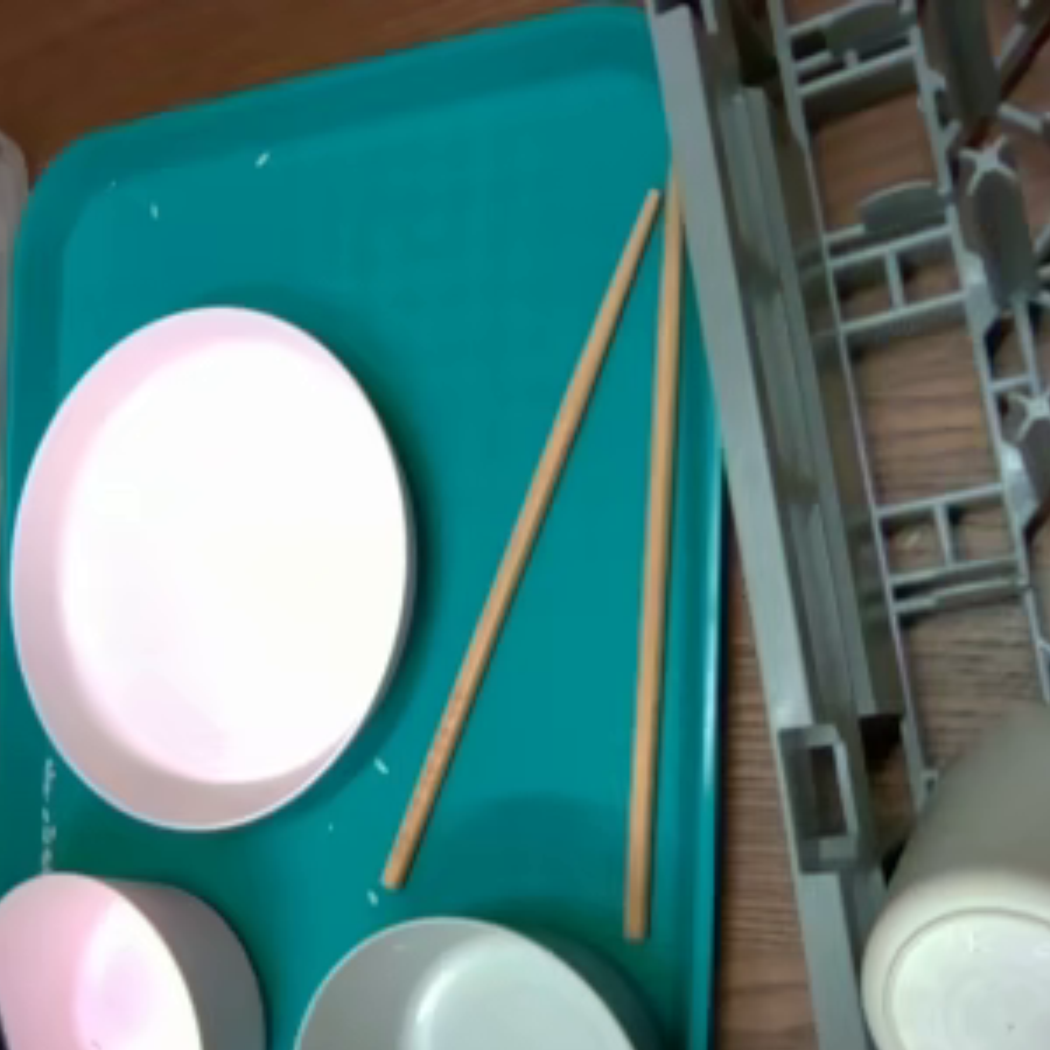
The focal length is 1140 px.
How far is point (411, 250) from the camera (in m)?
0.393
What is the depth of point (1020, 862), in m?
0.199
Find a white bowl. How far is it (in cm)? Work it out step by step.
Position in the image: (215, 530)
Edge pixels: (210, 309), (210, 827)
Size in the image = 827 − 309 = 518 px
Real size ≈ 18.4 cm
Distance = focal length × real size ÷ size in the image = 1140 × 18.4 ÷ 518 = 40.5 cm
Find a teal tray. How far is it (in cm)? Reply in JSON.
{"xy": [393, 197], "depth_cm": 39.7}
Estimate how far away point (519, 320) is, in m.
0.373
